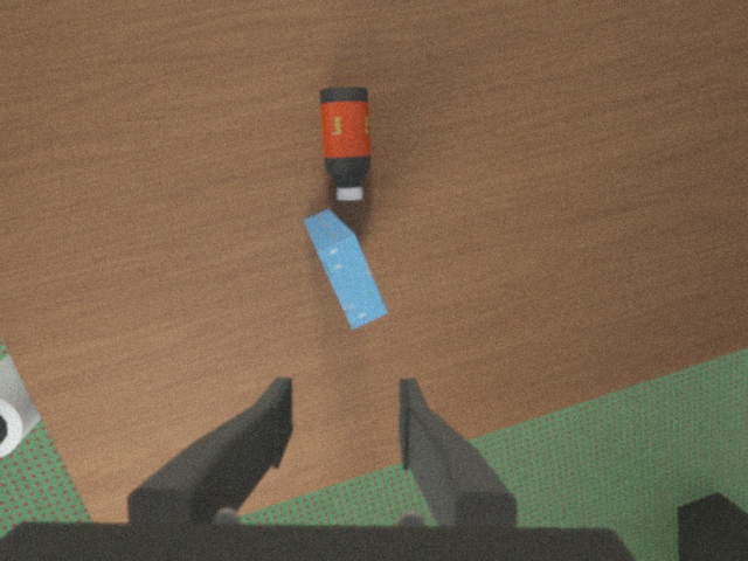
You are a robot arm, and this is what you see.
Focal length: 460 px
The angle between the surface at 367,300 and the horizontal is 0 degrees.
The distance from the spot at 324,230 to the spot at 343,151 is 11.0 centimetres.
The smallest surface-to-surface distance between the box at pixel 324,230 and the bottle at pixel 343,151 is 1.6 centimetres.
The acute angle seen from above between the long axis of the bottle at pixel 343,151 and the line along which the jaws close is 87 degrees.
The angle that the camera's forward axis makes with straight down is 19 degrees.
